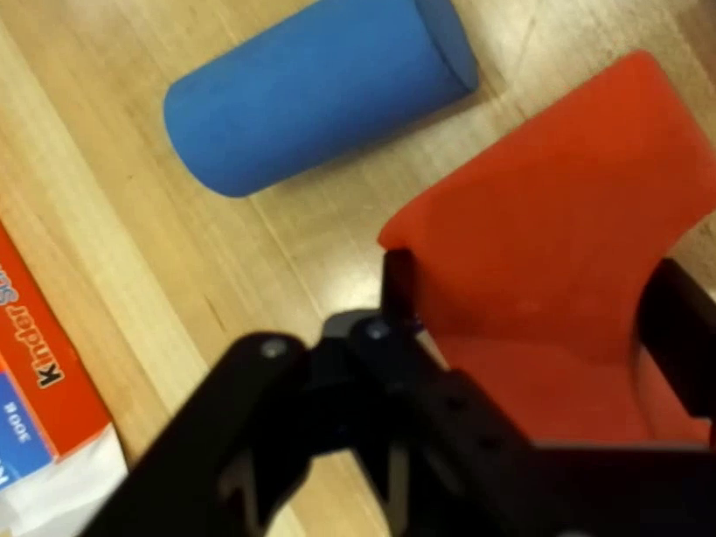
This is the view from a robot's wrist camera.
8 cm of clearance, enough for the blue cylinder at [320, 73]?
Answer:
yes
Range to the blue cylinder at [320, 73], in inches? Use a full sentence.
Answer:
Measured from the camera, the blue cylinder at [320, 73] is 6.1 in away.
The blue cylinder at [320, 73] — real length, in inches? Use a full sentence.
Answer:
Measured end to end, the blue cylinder at [320, 73] is approximately 3.2 in.
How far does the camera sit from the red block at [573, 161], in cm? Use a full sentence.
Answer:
The red block at [573, 161] lies at roughly 14.6 cm from the camera.
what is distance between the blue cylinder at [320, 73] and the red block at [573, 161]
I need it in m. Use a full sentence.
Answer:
The vector from the blue cylinder at [320, 73] to the red block at [573, 161] has a length of 0.063 m.
